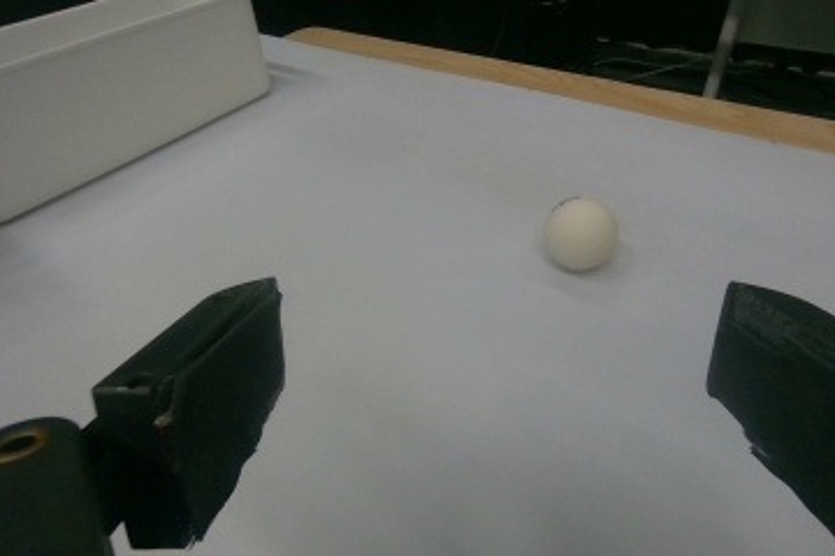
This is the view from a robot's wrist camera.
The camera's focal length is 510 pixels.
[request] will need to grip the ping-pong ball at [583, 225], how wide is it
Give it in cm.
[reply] 3.8 centimeters
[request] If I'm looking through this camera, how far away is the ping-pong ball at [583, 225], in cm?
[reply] 26.5 centimeters
